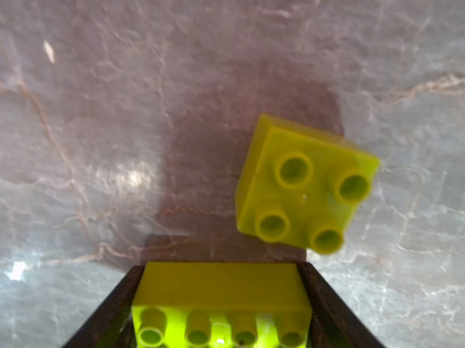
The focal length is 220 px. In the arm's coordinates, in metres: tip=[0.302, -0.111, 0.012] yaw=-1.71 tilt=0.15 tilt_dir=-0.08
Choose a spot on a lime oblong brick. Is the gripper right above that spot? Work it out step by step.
Lime oblong brick: pixel (221, 300)
Spot straight below the gripper: (220, 275)
Error right in the image ≈ 0.000 m
Error up in the image ≈ 0.006 m (measured parallel to the ground, though from here the point appears below the landing spot)
Image right, in the arm's axes = (cos(yaw), sin(yaw)) = (cos(-1.71), sin(-1.71)) = (-0.139, -0.990)
Image up, in the arm's axes = (-sin(yaw), cos(yaw)) = (0.990, -0.139)
Move = error right × image right + error up × image up = 0.000 × (-0.139, -0.990) + 0.006 × (0.990, -0.139) = (0.006, -0.001) m
New position = tip + move = (0.302, -0.111) + (0.006, -0.001) = (0.308, -0.112) m
Distance to move = √(0.006² + (-0.001)²) = 0.006 m
Lined up (within 0.02 m)? 0.006 < 0.02, so yes
